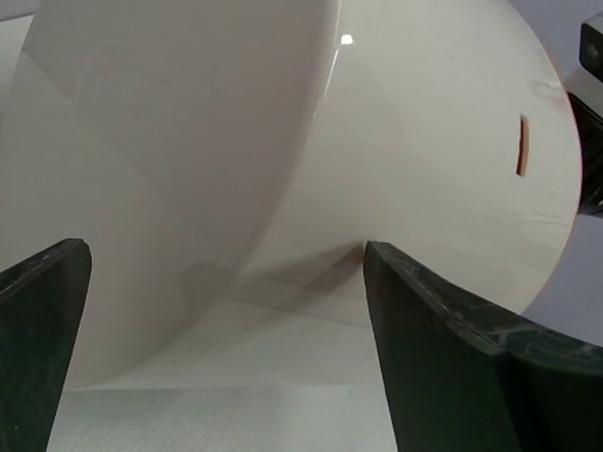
Measured from the camera, the farther of the cream box at (267, 104) and the spot at pixel (321, 355) is the spot at pixel (321, 355).
distance from the cream box at (267, 104) to the spot at pixel (41, 222) is roughly 5.3 inches
The distance between the lens and the spot at pixel (41, 222) is 8.5 inches.
